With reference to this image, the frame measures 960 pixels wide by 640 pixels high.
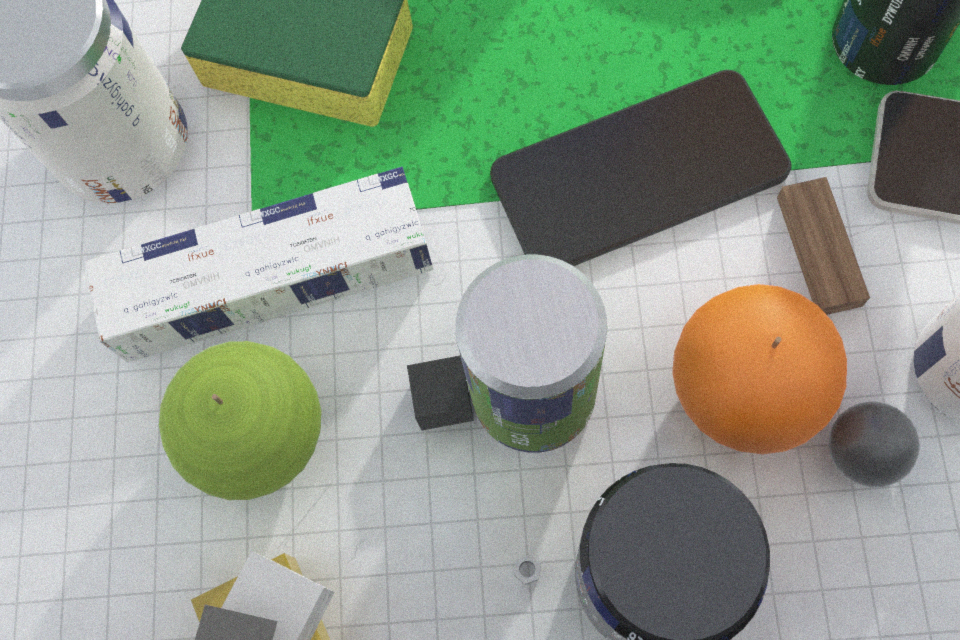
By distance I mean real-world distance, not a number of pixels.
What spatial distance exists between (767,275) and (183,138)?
34.4cm

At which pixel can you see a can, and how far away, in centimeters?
(532, 350), 45.8 centimeters

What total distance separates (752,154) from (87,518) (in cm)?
41.5

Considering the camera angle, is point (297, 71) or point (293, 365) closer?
point (293, 365)

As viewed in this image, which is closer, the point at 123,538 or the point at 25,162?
the point at 123,538

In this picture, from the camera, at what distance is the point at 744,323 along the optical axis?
0.504 m

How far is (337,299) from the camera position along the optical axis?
0.601 m

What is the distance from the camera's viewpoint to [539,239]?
595 mm

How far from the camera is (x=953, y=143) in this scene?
59.9 cm

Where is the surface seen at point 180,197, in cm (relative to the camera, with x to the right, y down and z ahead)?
(-17.5, -7.2, 62.8)

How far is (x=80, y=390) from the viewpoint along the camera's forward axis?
59.3cm

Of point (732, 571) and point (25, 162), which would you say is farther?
point (25, 162)

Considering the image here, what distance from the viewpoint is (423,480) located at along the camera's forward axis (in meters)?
0.566

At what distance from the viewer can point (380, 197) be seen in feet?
1.882

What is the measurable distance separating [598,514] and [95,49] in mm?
325

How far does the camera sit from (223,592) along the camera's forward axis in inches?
20.67

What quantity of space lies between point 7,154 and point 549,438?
372mm

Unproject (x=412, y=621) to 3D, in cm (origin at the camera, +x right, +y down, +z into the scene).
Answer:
(-3.4, 15.3, 54.3)
